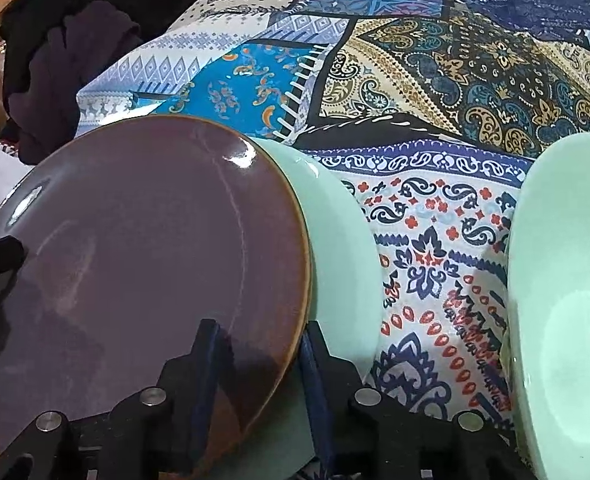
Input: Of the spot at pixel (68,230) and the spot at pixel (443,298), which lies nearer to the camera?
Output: The spot at pixel (443,298).
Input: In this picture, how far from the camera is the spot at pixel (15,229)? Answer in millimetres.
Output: 156 millimetres.
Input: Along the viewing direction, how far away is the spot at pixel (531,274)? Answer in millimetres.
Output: 79 millimetres.
